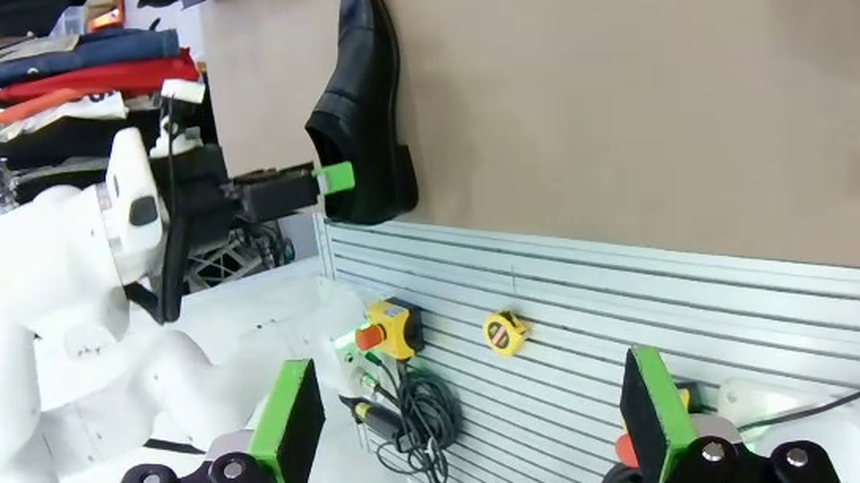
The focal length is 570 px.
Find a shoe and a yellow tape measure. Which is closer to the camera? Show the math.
Shoe: pixel (352, 123), depth ≈ 56.1 cm
Yellow tape measure: pixel (505, 332), depth ≈ 75.7 cm
Depths: 56.1 < 75.7
Closer to the camera: shoe
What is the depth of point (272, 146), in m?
0.87
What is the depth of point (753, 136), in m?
0.35
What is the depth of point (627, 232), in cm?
44.8
